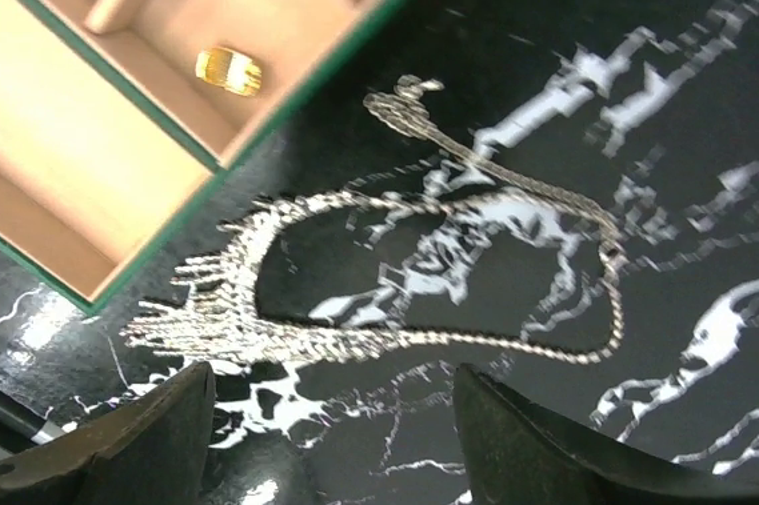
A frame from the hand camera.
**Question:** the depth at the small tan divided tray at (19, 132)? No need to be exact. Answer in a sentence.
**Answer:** Its depth is about 148mm.

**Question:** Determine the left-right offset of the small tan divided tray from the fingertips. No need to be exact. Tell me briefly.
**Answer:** Estimate: 89mm left.

